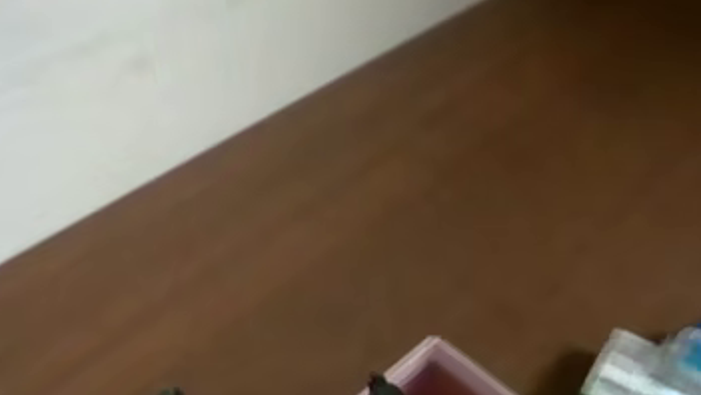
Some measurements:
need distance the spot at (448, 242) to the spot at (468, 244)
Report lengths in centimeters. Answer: 1.3 centimeters
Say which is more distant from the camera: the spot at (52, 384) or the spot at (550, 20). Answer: the spot at (550, 20)
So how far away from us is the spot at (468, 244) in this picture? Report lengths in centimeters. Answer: 45.1 centimeters
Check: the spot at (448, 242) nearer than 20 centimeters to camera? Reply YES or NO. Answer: NO
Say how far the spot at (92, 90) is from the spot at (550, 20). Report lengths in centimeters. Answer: 49.8 centimeters
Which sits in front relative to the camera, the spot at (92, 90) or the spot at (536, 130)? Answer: the spot at (92, 90)
